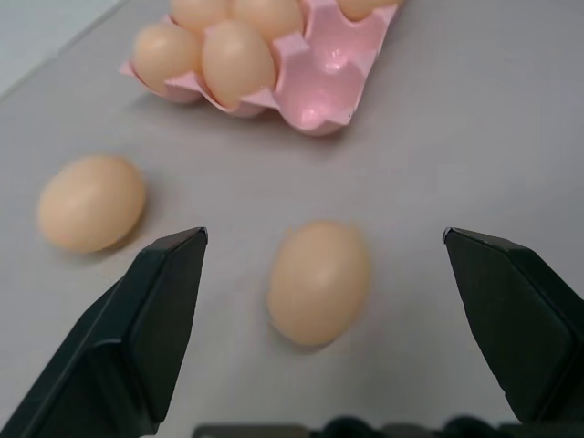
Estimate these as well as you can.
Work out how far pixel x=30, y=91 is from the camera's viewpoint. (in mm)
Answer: 244 mm or so.
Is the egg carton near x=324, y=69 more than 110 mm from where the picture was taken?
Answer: Yes
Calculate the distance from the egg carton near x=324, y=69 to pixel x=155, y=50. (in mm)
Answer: I get 94 mm.
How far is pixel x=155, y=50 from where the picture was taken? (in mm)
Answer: Roughly 192 mm.
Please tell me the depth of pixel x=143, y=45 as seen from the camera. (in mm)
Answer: That's 193 mm.
